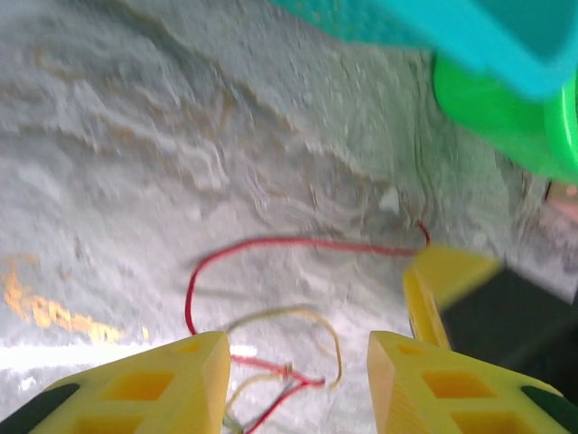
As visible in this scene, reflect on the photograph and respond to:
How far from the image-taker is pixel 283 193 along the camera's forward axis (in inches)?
7.83

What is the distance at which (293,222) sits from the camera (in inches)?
8.13

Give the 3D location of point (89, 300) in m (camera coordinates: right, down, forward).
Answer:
(-0.089, 0.036, 0.154)

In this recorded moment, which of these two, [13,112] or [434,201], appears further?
[434,201]

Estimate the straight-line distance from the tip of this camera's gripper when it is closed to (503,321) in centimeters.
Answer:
10.1

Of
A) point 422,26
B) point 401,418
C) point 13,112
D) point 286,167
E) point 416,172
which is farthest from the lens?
point 416,172

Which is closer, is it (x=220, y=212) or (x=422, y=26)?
(x=422, y=26)

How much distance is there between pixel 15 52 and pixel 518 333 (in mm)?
219

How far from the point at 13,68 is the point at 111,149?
4.1 cm

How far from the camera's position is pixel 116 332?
162 mm

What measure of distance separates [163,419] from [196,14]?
16.1 cm

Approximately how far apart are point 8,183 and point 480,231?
0.338 m

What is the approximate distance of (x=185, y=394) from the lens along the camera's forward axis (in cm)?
6.2

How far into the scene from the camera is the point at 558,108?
6.26 inches

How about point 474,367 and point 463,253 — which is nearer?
point 474,367

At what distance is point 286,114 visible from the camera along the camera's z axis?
0.191 m

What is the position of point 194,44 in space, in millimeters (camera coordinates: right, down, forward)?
(-45, -78, 159)

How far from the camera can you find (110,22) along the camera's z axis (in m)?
0.140

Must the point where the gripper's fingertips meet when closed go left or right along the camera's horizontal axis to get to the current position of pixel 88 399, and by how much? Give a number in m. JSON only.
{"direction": "left", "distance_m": 0.037}

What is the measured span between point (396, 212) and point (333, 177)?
6.6 cm

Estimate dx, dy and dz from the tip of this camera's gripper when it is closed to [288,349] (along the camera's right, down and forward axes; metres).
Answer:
(-0.004, 0.048, 0.129)

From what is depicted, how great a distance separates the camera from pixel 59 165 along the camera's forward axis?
0.139 m

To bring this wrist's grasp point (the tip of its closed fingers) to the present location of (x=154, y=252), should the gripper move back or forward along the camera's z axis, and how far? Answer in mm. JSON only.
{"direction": "forward", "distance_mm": 73}

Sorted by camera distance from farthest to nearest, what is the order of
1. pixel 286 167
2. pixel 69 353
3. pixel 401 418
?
pixel 286 167 → pixel 69 353 → pixel 401 418

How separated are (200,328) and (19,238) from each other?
9.1cm

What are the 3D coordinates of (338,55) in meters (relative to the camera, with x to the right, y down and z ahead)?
(0.026, -0.093, 0.202)

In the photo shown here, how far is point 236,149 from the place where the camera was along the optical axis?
179 millimetres
